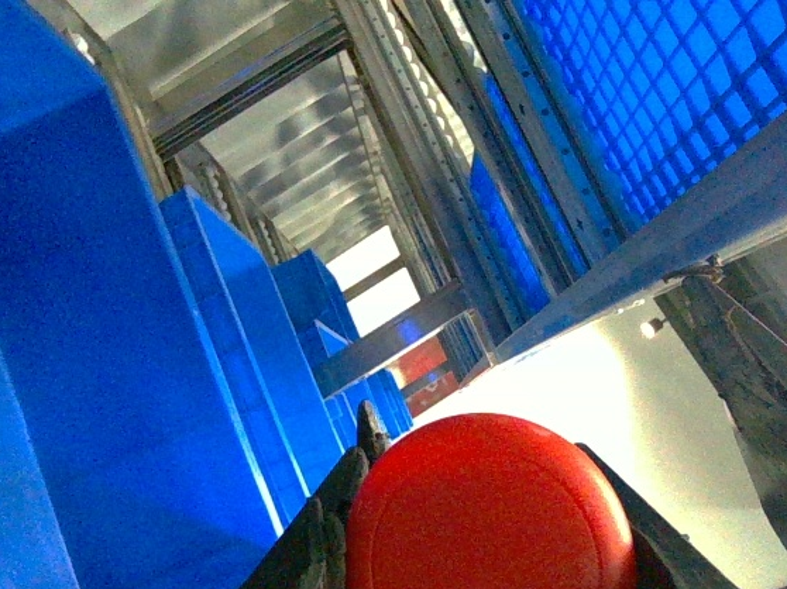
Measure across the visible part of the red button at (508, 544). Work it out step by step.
True size ≈ 3.6 cm
Opposite edges: (347, 544), (633, 544)
Size in the image = 633 − 347 = 286 px
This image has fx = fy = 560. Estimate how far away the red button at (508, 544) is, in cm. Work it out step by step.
Depth = focal length × true size / size in the image = 560 × 3.6 / 286 = 7.0 cm
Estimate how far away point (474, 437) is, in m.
0.071
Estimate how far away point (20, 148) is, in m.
0.427
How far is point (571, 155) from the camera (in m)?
0.386
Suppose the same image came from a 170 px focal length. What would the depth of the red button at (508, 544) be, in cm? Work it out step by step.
Depth = focal length × true size / size in the image = 170 × 3.6 / 286 = 2.1 cm
